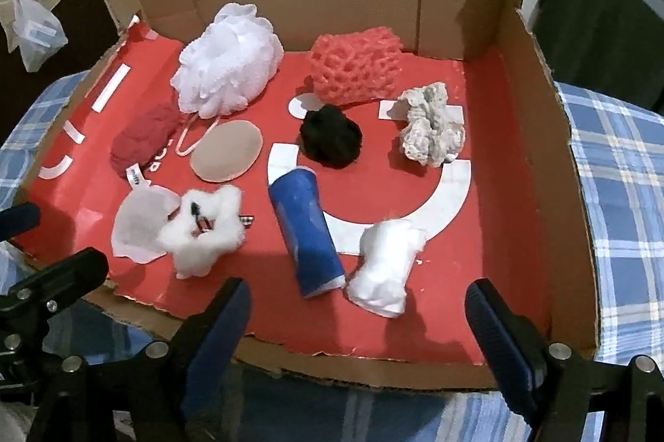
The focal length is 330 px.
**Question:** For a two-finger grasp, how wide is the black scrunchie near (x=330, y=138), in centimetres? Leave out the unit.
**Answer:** 3.9

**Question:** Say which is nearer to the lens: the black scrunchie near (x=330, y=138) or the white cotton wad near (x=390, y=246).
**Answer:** white cotton wad

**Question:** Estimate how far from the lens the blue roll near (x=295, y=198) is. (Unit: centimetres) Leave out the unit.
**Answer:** 18.6

